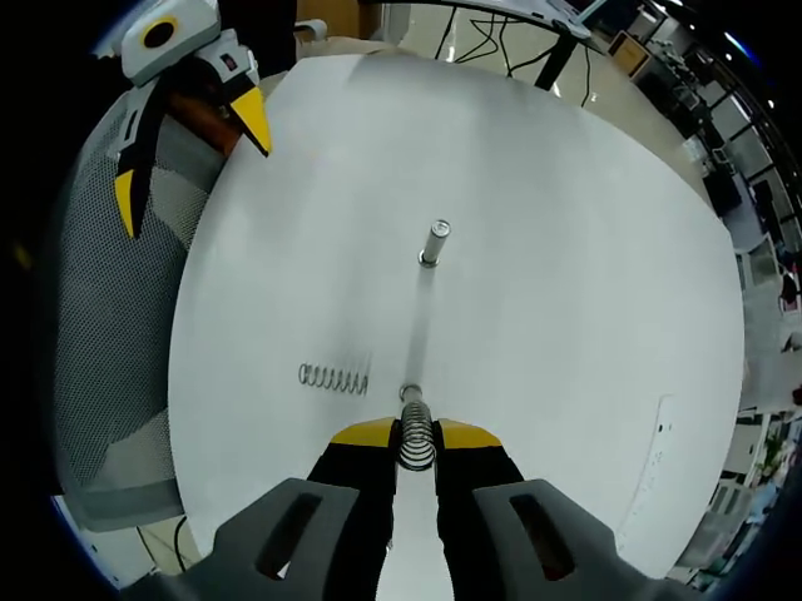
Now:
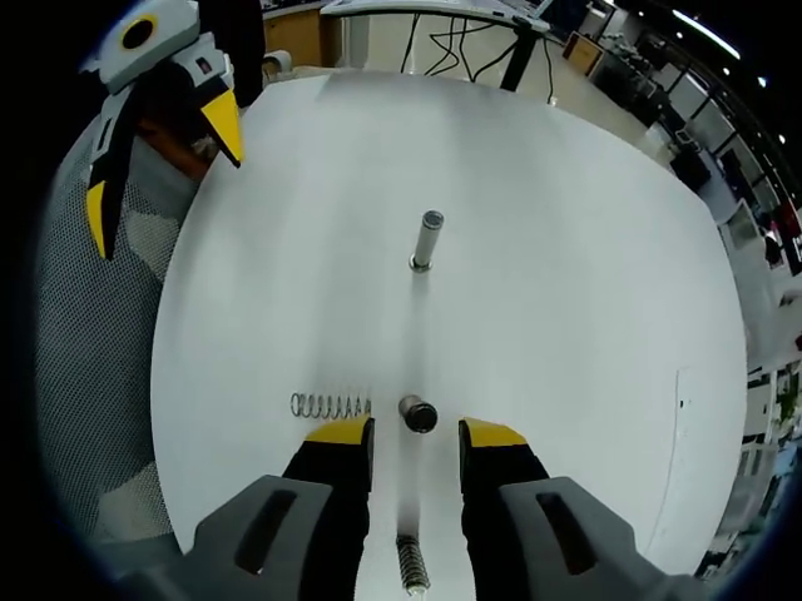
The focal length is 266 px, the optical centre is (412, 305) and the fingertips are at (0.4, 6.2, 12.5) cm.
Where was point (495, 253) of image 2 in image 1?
[500, 257]
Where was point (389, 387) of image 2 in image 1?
[388, 369]
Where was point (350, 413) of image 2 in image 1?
[349, 386]
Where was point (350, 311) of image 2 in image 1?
[360, 296]
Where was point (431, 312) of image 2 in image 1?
[435, 306]
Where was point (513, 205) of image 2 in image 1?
[526, 211]
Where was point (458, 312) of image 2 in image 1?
[458, 309]
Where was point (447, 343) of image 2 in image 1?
[446, 337]
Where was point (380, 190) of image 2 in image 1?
[399, 184]
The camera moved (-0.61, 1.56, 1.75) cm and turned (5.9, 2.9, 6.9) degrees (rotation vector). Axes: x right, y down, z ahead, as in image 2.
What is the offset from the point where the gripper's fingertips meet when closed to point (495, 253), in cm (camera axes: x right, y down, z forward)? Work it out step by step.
Match in image 1: (500, 257)
Lens distortion: small
Corrected for the turn = (500, 257) rotated by (-5.9, -2.9, -6.9) degrees = (480, 276)
Shift in y = 276 - 253 = 23 px
Pixels from centre = 276 - 305 = -29 px
Depth = (focal length * move down - pixels from centre * move ahead) / shift = (266 * 1.56 - (-29) * 1.75) / 23 = (414.96 - (-50.75)) / 23 = 465.71 / 23 = 20.2 cm
Right of the camera ≈ 6.7 cm
Down from the camera ≈ -4.2 cm
Offset = (right, down, depth) - fingertips = (6.7, -4.2, 20.2) - (0.4, 6.2, 12.5) = (6.3, -10.4, 7.7) cm
Would the fingertips close on that exact spot? no
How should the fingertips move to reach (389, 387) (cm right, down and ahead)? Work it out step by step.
Match in image 1: (388, 369)
Lens distortion: too large to triangulate
Depth by eye ≈ 17.0 cm
Right of the camera ≈ -1.5 cm
Down from the camera ≈ 5.5 cm
Offset = (right, down, depth) - fingertips = (-1.5, 5.5, 17.0) - (0.4, 6.2, 12.5) = (-1.9, -0.7, 4.5) cm
Would the fingertips close on that exact spot? no
